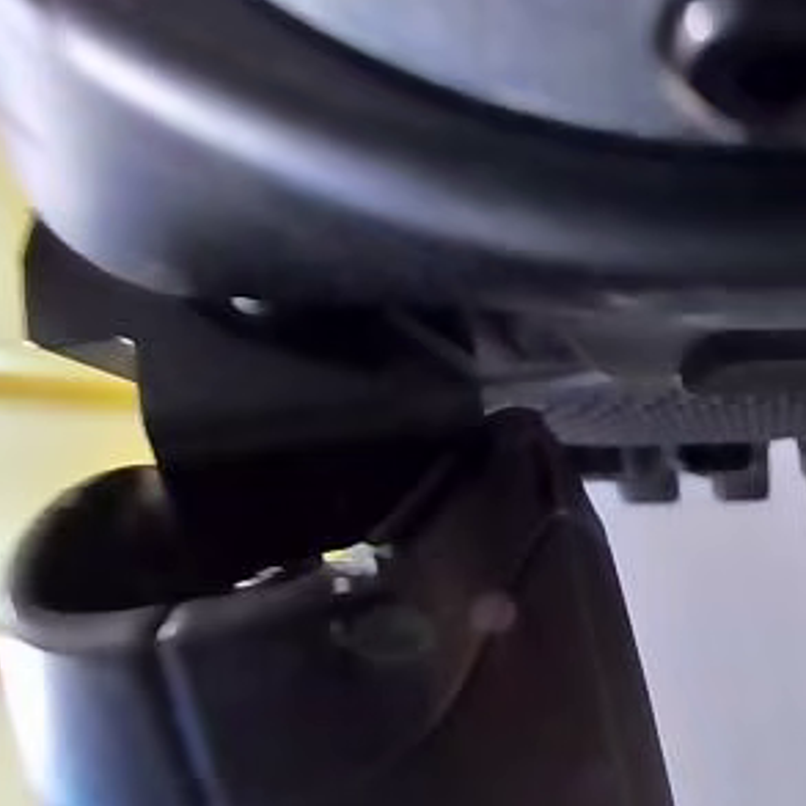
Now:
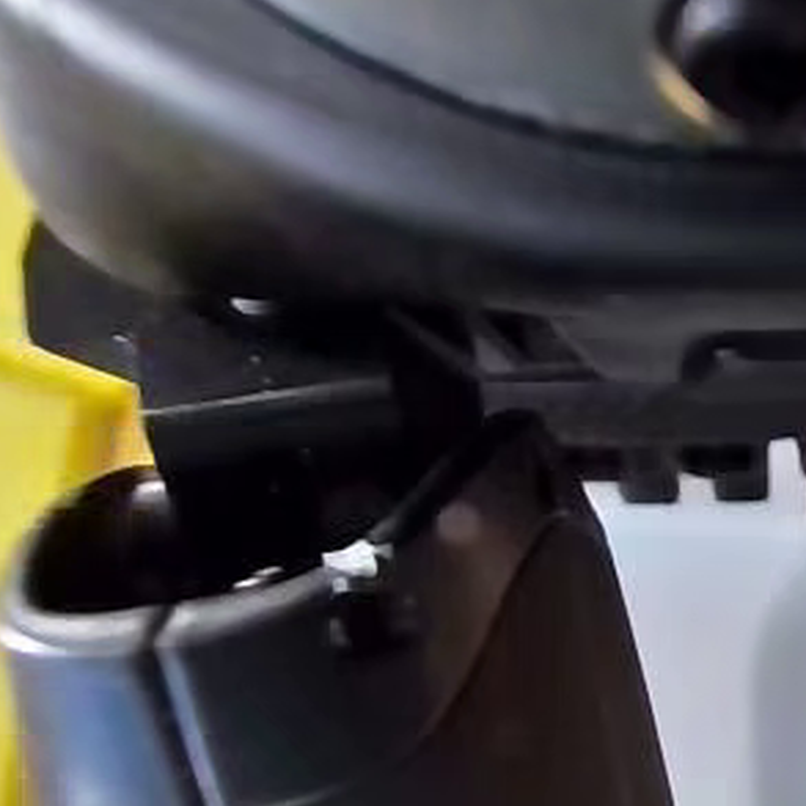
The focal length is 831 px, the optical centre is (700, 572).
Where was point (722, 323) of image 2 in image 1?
on the gripper
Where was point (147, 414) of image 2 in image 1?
on the gripper
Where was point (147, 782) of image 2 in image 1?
moved
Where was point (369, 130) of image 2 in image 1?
moved
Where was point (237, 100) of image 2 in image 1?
moved
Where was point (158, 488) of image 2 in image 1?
on the gripper
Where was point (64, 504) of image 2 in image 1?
on the gripper
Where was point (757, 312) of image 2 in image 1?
on the gripper
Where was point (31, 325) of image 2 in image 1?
on the gripper
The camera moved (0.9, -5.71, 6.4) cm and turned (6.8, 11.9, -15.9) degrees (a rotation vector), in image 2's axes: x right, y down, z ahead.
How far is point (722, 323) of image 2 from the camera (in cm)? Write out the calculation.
In image 1: it moves with the camera, so can't triangulate
Estimated depth ≈ 6.2 cm
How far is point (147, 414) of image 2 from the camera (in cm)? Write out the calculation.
In image 1: it moves with the camera, so can't triangulate
Estimated depth ≈ 6.1 cm
